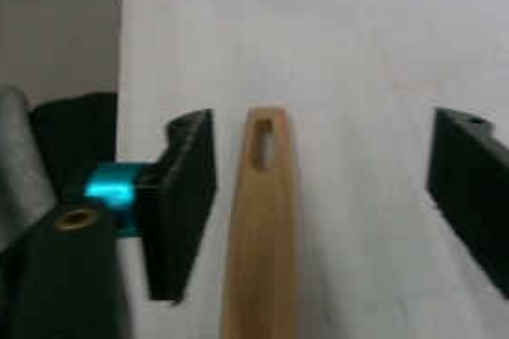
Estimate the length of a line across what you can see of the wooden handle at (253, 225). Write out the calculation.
Real size ≈ 2.3 cm
Edge pixels: (229, 225), (294, 225)
Apparent size = 294 - 229 = 65 px
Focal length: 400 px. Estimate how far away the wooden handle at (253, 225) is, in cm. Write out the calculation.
Depth = focal length * real size / apparent size = 400 * 2.3 / 65 = 14.2 cm
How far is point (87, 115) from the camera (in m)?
0.251
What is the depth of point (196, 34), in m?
0.198
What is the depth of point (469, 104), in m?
0.159
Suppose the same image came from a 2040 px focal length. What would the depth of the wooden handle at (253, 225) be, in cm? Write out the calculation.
Depth = focal length * real size / apparent size = 2040 * 2.3 / 65 = 72.2 cm
